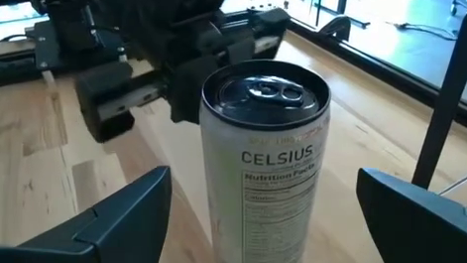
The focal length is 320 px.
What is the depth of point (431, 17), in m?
3.226
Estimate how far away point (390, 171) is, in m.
0.317
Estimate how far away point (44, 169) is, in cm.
32.0
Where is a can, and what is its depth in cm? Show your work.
Pixel: (263, 195)
Endpoints: (206, 181), (317, 181)
Apparent size = 317 - 206 = 111 px
Real size ~ 5.3 cm
Distance = focal length * real size / apparent size = 320 * 5.3 / 111 = 15.3 cm
